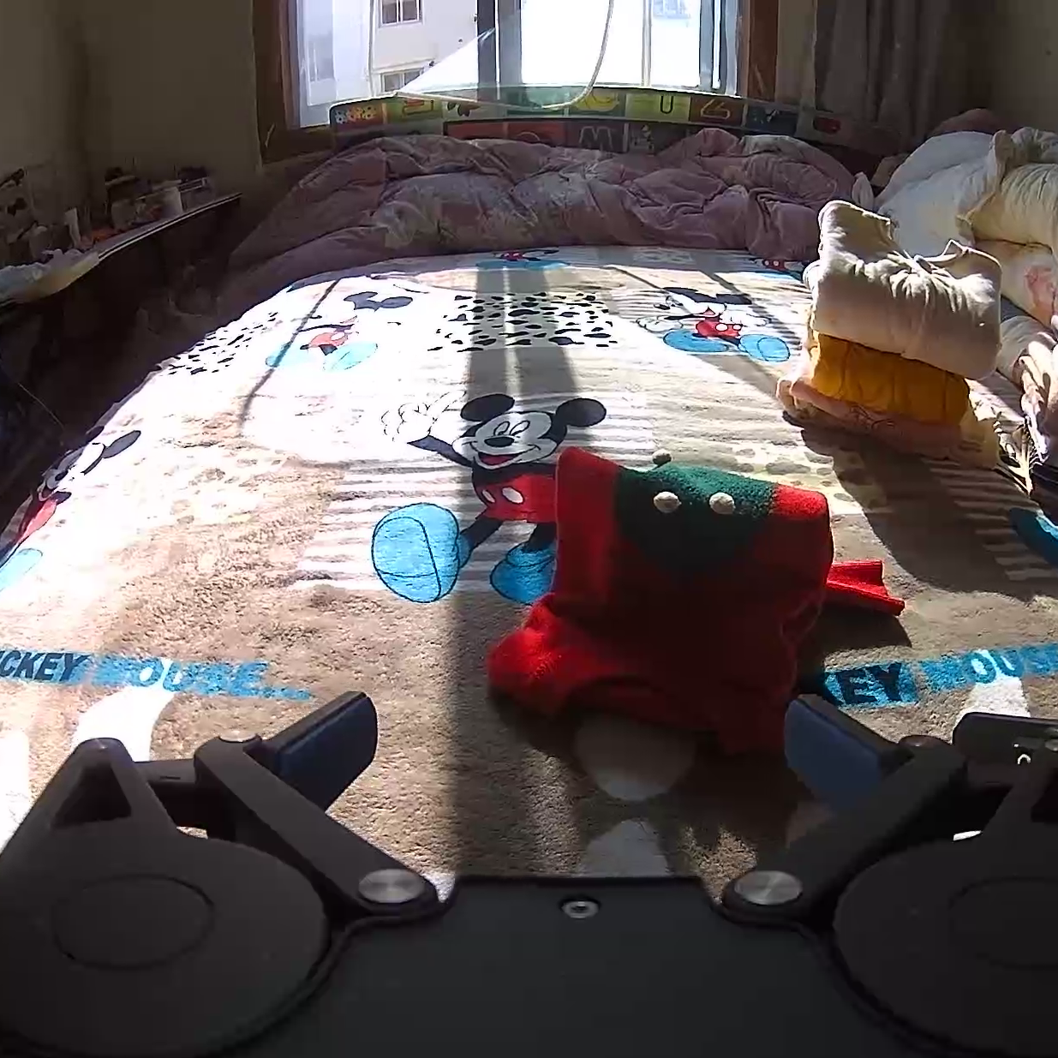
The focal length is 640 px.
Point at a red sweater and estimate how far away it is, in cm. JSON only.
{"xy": [680, 609], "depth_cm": 38.6}
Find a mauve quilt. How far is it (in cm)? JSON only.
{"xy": [545, 194], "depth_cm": 142.3}
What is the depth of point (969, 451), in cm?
63.2
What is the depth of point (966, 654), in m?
0.41
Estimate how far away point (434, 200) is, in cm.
137.5
